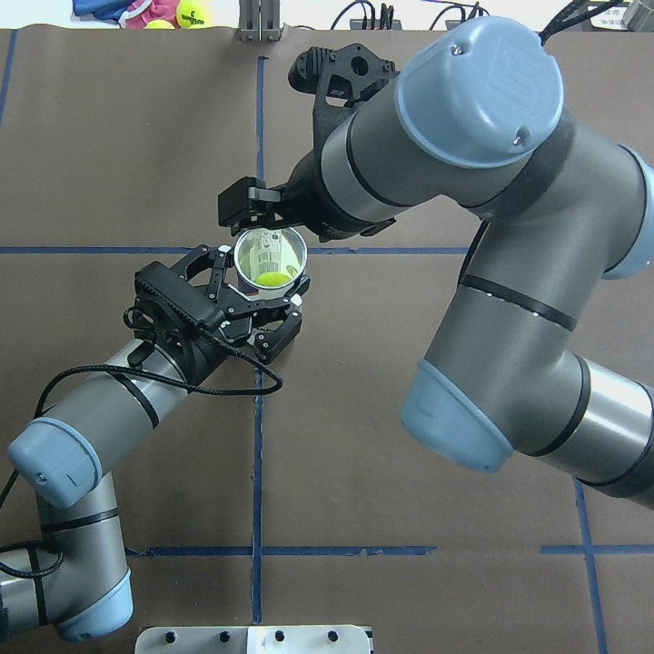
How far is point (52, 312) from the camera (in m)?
0.860
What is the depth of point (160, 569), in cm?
74.9
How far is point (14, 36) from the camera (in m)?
1.024
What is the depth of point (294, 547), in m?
0.759
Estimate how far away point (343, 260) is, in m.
0.892
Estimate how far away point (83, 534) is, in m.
0.603
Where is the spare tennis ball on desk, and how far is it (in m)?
(189, 14), 1.122 m
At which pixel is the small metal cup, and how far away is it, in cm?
(640, 14), 107.8 cm
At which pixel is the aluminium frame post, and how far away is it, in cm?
(259, 22), 99.2 cm
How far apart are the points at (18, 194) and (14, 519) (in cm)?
45.8
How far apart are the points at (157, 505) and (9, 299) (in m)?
0.348
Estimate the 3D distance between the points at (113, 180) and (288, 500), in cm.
52.1
